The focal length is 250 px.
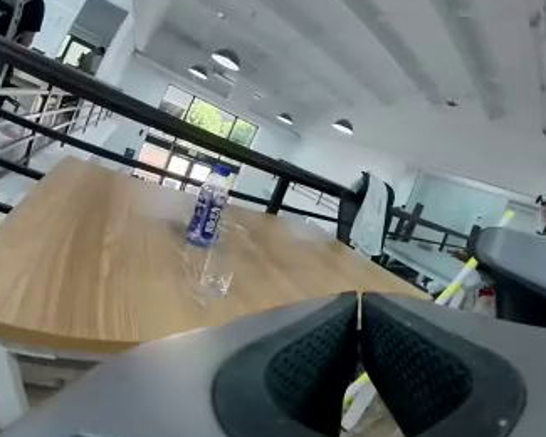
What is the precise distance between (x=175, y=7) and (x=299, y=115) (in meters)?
4.577

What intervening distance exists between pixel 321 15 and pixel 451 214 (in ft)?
16.361

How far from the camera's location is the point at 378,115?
19.578 ft

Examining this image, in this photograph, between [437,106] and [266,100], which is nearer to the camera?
[437,106]

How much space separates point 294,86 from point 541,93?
20.901 feet

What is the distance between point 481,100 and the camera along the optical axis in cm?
327.8

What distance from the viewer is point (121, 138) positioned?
23.671 feet

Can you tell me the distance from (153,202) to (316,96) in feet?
23.960

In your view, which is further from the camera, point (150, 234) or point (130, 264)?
point (150, 234)

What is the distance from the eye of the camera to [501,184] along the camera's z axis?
11.863ft

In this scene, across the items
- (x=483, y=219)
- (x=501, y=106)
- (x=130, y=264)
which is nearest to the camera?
(x=130, y=264)

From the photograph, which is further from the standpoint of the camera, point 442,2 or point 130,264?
point 442,2

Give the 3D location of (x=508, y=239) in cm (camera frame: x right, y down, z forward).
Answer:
(13.6, 1.9, 10.9)

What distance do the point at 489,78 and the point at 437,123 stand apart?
1.924 m

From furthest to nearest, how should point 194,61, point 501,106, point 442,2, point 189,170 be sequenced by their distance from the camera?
point 189,170 → point 194,61 → point 501,106 → point 442,2

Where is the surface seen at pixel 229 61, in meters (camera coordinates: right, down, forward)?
(-0.911, -2.691, 4.078)

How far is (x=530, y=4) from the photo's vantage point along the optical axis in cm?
107.6

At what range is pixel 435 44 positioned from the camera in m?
2.924

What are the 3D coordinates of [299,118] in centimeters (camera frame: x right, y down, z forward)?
(73.8, -312.4, 758.5)

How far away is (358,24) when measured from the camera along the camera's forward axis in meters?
3.464

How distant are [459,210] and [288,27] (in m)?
5.460

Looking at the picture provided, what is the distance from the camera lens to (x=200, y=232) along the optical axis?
2.235 feet

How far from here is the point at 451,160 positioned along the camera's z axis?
14.665 ft
